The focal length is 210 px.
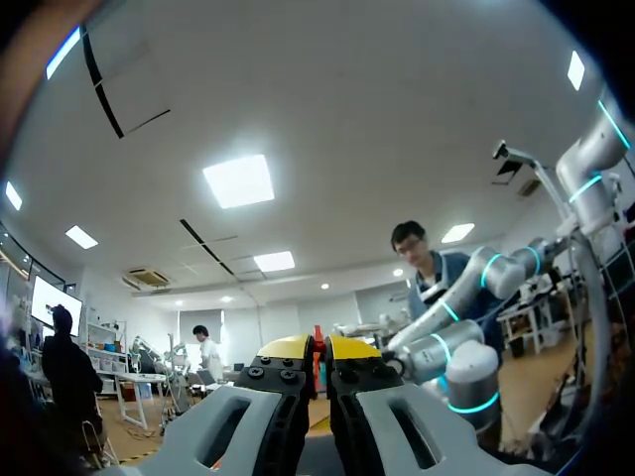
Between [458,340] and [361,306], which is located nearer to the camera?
[458,340]

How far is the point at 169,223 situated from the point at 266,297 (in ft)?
9.733

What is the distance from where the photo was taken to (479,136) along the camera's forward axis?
62.32 inches

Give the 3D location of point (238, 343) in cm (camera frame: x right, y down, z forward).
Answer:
(-215.1, 254.2, 469.1)

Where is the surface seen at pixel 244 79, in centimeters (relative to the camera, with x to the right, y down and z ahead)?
(-51.4, -109.6, 100.0)

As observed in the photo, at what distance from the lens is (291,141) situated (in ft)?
5.130

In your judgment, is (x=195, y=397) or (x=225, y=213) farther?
(x=195, y=397)

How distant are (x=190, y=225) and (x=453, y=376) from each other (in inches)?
105.92

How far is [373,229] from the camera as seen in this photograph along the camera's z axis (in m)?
3.104

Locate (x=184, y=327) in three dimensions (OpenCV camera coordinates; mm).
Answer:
(-4017, 2408, 4809)

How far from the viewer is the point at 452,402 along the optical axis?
0.244m

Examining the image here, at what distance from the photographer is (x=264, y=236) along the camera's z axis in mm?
2740

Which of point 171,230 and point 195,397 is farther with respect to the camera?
point 195,397

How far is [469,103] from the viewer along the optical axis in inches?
48.52

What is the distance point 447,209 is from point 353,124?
230.3 cm

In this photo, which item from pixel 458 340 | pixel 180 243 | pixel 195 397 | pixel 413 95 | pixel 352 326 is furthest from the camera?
pixel 195 397

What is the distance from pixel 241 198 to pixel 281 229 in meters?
0.805

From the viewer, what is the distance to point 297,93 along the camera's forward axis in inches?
46.91

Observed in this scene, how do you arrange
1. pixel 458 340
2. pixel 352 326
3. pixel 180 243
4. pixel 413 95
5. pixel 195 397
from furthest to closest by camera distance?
1. pixel 195 397
2. pixel 180 243
3. pixel 352 326
4. pixel 413 95
5. pixel 458 340

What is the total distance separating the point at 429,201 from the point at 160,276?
15.500 ft

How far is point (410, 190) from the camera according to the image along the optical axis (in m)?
2.388

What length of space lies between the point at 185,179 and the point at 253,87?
1083mm

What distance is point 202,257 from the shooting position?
2.865 m
